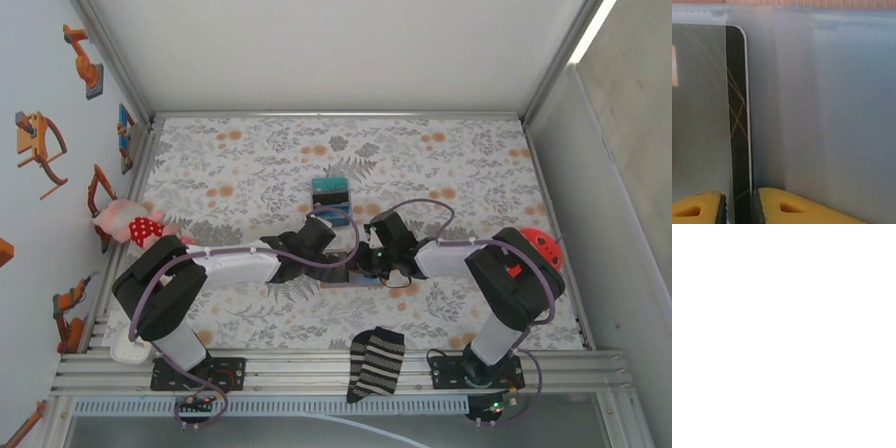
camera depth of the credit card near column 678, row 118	10 cm
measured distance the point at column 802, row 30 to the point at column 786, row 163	3 cm
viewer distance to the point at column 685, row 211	8 cm
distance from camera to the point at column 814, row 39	8 cm
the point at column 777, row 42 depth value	8 cm
